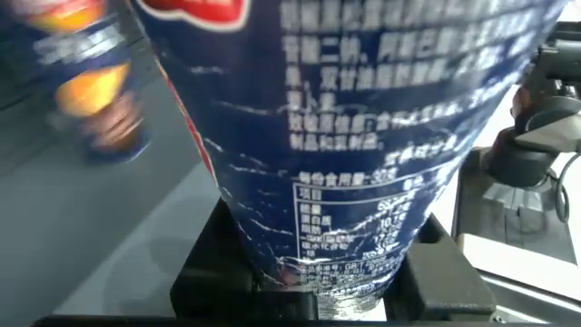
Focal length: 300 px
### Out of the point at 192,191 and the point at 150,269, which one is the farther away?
point at 192,191

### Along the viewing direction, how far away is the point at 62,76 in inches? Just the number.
9.6

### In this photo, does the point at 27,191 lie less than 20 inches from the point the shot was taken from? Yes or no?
Yes.

